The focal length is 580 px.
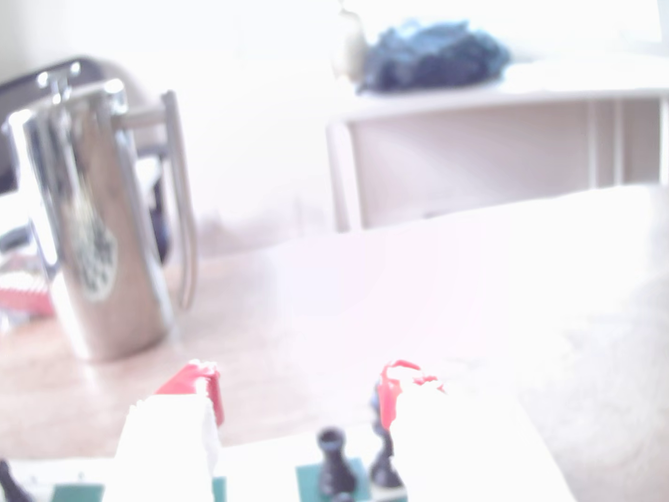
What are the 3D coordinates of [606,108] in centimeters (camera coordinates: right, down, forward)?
(124.7, -66.0, 227.7)

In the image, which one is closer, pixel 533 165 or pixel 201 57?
pixel 201 57

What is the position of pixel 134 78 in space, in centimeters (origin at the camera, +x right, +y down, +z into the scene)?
(-75.9, -66.3, 198.7)

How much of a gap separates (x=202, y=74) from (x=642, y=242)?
1828 millimetres

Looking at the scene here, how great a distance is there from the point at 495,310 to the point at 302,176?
183.9 cm

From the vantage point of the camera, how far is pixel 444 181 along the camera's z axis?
2360 mm

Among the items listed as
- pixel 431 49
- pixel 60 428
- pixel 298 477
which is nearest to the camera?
pixel 298 477

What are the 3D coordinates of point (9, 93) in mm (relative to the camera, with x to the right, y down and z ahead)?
(-1242, -615, 1777)

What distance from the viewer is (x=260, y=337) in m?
0.443

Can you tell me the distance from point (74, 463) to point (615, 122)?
8.486ft

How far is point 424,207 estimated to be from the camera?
7.850ft

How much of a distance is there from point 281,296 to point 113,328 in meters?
0.158

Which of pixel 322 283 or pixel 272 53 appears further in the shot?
pixel 272 53

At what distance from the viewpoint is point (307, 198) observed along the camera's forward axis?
2266mm

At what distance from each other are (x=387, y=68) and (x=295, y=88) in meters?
0.495

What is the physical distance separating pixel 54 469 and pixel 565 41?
241.2 cm

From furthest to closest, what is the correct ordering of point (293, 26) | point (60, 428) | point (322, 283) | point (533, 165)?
point (533, 165) > point (293, 26) > point (322, 283) > point (60, 428)

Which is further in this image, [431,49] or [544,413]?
[431,49]

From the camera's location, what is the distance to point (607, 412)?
30.5 cm

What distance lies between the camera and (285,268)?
1.843 feet

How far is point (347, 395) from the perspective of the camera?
0.364 m

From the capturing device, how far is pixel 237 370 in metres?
0.403

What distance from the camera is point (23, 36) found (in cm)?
183.0
